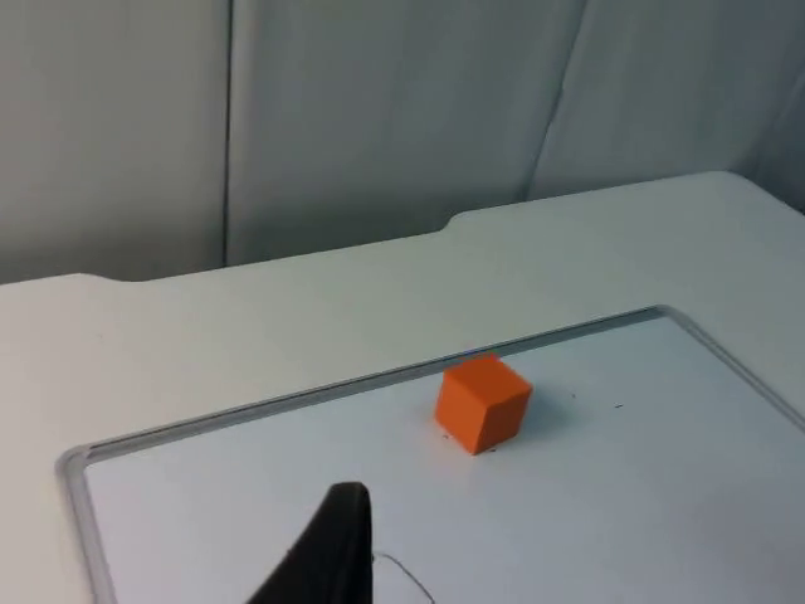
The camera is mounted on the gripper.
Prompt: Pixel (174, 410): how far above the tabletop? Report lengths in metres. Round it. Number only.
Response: 0.00

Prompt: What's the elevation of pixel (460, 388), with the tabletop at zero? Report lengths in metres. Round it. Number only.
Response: 0.06

